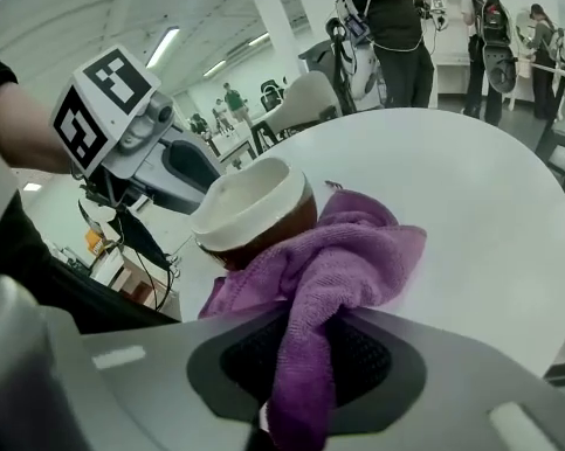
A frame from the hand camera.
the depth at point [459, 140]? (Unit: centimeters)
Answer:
15.8 centimeters
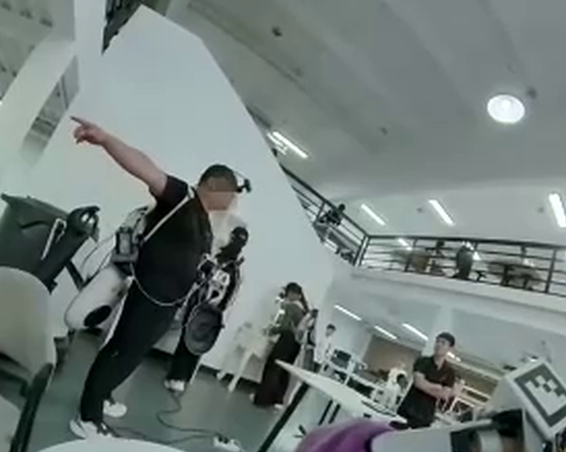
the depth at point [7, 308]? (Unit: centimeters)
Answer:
72.0 centimeters
